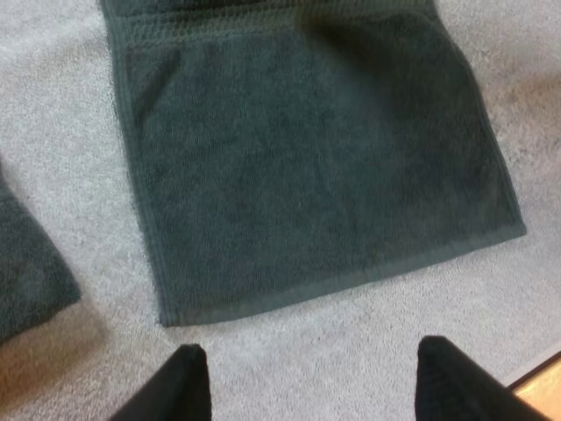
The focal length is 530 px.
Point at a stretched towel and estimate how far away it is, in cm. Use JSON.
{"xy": [314, 153], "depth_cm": 40.7}
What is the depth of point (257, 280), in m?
0.378
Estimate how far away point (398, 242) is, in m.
0.409
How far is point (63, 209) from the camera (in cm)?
36.2
